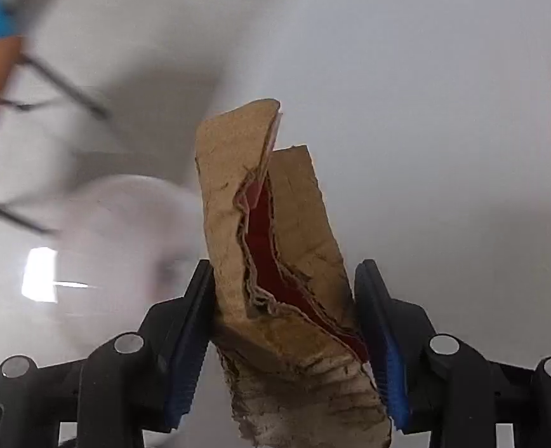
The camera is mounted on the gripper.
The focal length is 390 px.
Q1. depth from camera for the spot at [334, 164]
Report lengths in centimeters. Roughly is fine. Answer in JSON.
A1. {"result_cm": 21}

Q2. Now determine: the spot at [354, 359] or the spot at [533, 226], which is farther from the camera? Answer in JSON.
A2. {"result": "spot at [533, 226]"}

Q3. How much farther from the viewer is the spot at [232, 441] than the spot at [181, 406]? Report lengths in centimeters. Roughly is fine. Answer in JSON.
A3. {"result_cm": 11}

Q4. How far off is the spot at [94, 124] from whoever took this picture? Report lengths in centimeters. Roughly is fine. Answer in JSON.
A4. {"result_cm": 115}

